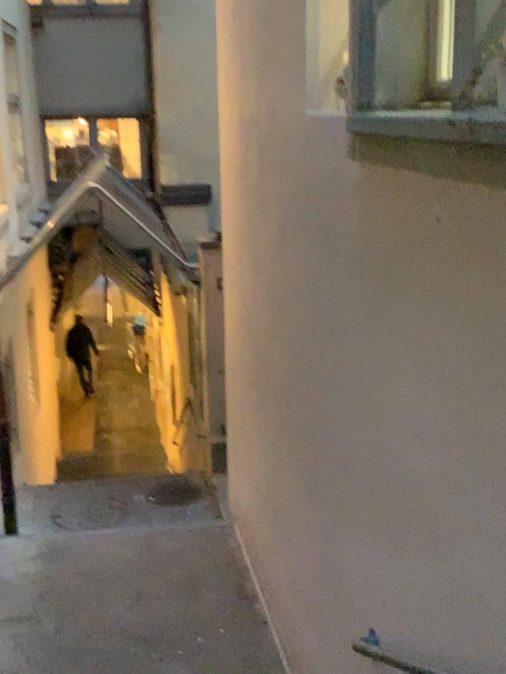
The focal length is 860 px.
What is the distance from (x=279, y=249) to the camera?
4.09m

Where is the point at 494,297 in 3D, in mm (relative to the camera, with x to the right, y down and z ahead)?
(520, -85, 1873)

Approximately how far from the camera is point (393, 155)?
8.20 feet

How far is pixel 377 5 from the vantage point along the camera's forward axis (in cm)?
267

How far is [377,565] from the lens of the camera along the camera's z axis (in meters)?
2.91

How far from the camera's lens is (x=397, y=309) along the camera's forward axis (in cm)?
252

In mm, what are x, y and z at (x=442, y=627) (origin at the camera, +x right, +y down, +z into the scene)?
(505, 775, 2346)

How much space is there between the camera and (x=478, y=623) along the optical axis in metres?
2.09

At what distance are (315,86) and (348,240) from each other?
0.77m

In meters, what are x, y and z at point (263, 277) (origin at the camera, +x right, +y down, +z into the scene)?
(0.05, -0.31, 4.49)

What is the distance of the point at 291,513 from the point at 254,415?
0.86m

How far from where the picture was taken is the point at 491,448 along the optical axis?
6.39 feet

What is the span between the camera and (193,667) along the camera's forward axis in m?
4.49

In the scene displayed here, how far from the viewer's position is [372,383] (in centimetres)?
282
